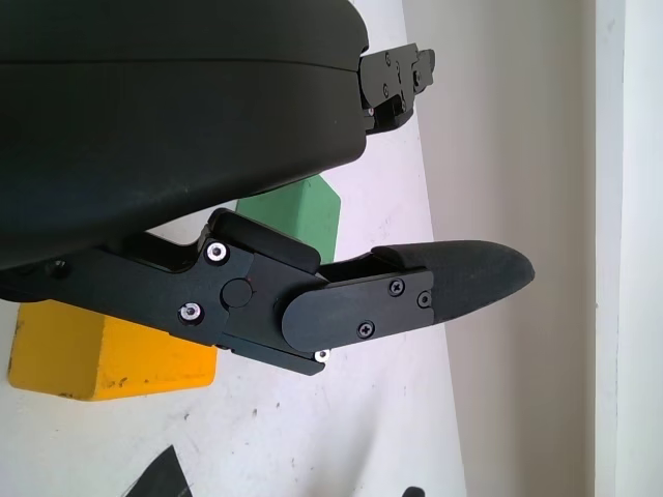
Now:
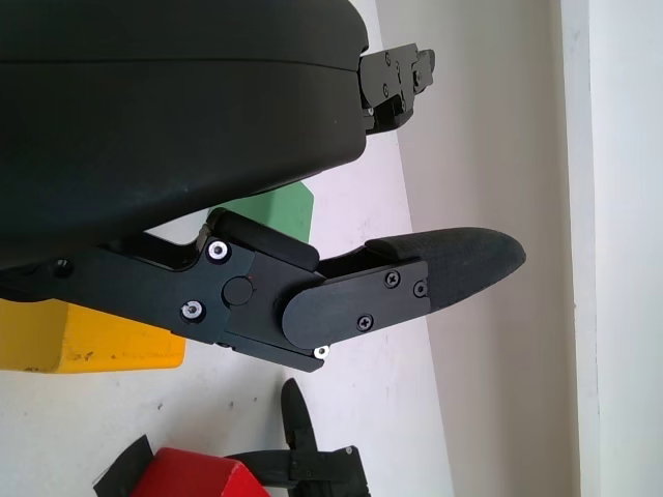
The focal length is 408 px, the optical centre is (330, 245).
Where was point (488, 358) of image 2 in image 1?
[505, 357]
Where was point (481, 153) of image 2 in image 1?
[504, 150]
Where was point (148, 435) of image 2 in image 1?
[175, 445]
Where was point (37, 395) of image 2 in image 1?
[68, 410]
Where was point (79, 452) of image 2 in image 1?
[108, 466]
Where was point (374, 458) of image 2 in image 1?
[390, 458]
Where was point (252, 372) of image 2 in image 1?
[274, 377]
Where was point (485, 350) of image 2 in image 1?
[502, 349]
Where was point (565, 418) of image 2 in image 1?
[583, 419]
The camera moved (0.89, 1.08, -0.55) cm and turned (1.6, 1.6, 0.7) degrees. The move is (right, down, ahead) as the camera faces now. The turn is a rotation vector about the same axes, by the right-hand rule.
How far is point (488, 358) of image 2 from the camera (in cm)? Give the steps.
Same point in image 1: (505, 357)
Lens distortion: small
With the camera's turn undone = (505, 357) rotated by (-1.6, -1.6, -0.7) degrees = (494, 366)
Disparity in y = 366 − 358 = 8 px, too small to triangulate
Estimated depth ≈ 62.2 cm
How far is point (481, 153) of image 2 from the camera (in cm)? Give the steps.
Same point in image 1: (504, 150)
Lens distortion: small
With the camera's turn undone = (504, 150) rotated by (-1.6, -1.6, -0.7) degrees = (489, 161)
Disparity in x = 489 − 481 = 8 px, too small to triangulate
Estimated depth ≈ 52.3 cm
